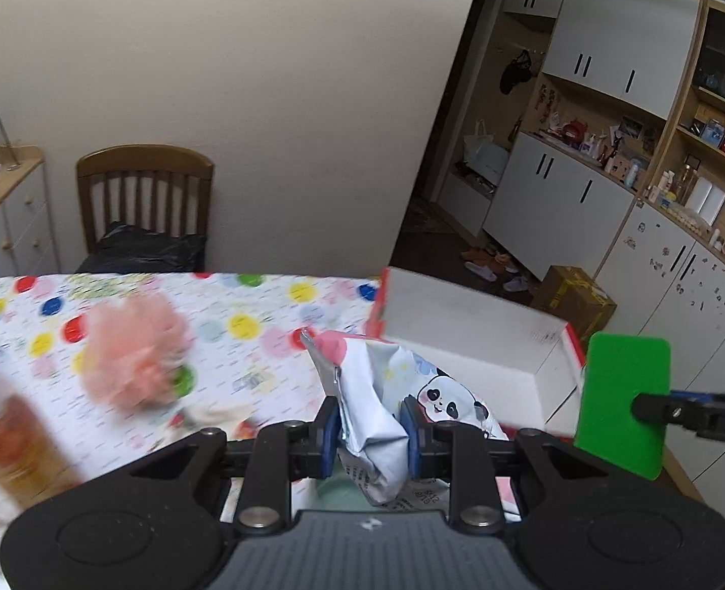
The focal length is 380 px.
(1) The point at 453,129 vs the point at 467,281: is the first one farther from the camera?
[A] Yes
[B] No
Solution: A
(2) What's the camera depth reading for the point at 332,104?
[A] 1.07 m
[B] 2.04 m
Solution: A
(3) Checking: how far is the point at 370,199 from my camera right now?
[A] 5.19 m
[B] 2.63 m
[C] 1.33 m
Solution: C
